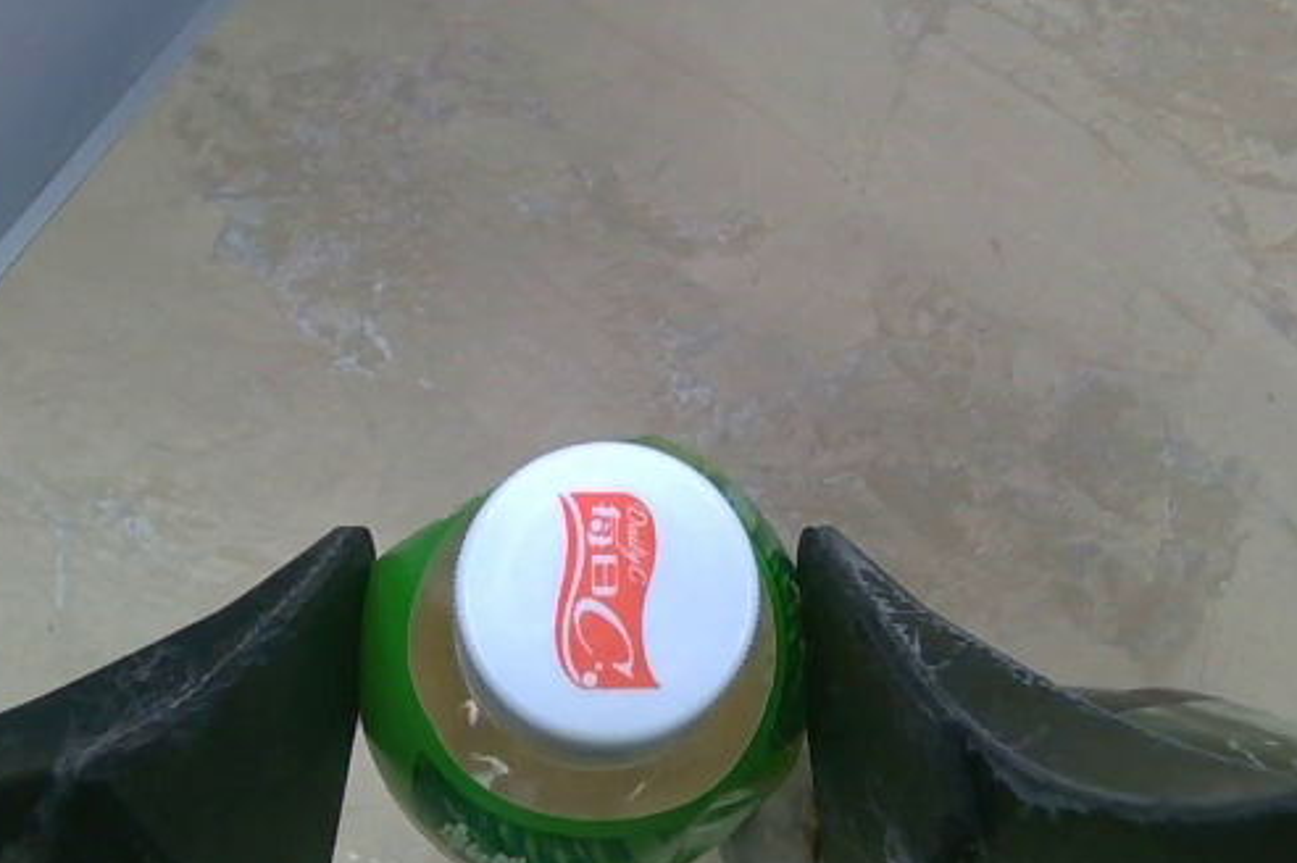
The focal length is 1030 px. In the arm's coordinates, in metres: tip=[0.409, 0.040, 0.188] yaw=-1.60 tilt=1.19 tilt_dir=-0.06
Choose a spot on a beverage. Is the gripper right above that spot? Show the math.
Beverage: at (585, 645)
Where the gripper would land: (590, 552)
Gap right in the image ≈ -0.001 m
Gap up in the image ≈ -0.018 m
Image right, in the arm's axes = (cos(yaw), sin(yaw)) = (cos(-1.60), sin(-1.60)) = (-0.029, -1.000)
Image up, in the arm's axes = (-sin(yaw), cos(yaw)) = (1.000, -0.029)
Move = gap right × image right + gap up × image up = -0.001 × (-0.029, -1.000) + (-0.018) × (1.000, -0.029) = (-0.018, 0.002) m
New position = tip + move = (0.409, 0.040) + (-0.018, 0.002) = (0.391, 0.042) m
Distance to move = √((-0.018)² + 0.002²) = 0.018 m
Lined up (within 0.02 m)? 0.018 < 0.02, so yes
